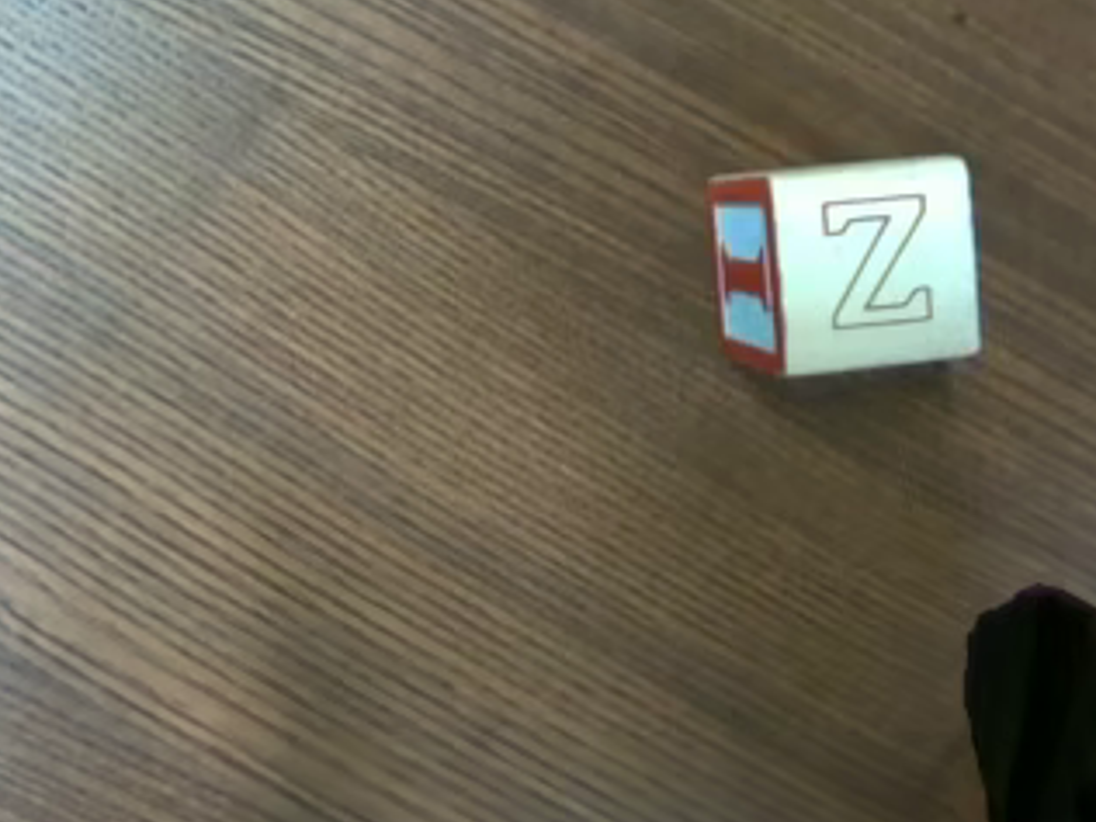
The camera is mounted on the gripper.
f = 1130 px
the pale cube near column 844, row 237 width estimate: 37 millimeters
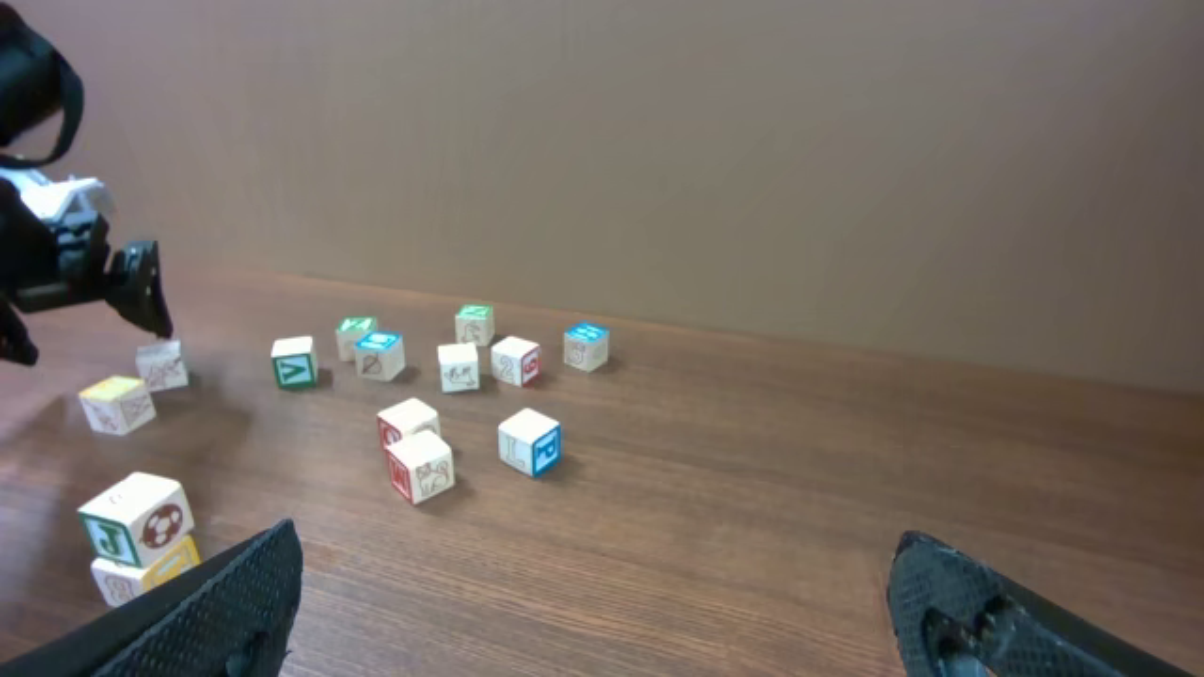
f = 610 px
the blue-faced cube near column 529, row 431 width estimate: 45 millimeters
